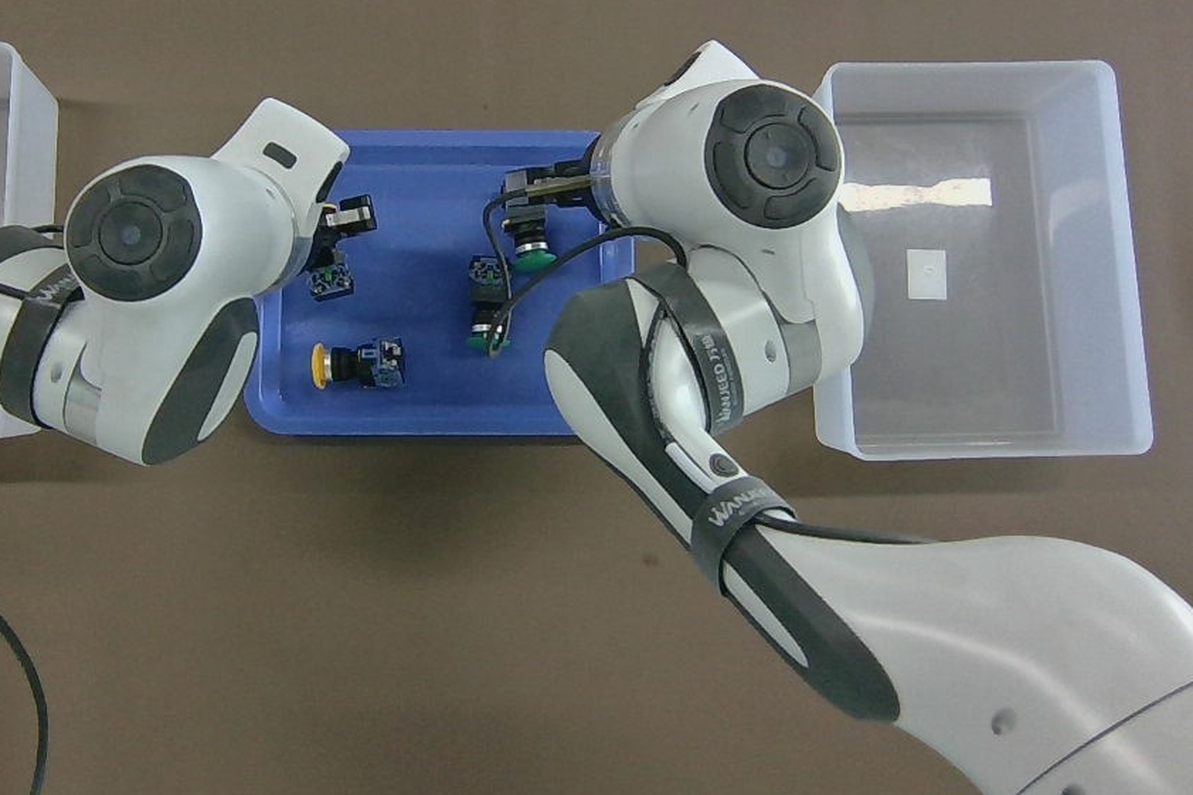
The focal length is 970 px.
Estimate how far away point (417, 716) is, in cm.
82.7
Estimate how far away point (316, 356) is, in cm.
84.1
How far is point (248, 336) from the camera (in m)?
0.57
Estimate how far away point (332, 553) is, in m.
0.85
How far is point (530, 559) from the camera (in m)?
0.85
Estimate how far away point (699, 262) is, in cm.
53.0
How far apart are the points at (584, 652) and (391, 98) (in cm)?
52.5
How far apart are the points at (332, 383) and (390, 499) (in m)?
0.12
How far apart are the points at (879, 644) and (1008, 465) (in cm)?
54.8
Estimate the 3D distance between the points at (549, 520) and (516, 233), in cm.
25.5
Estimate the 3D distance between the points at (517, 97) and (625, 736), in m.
0.57
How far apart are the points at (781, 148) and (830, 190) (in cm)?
3.3
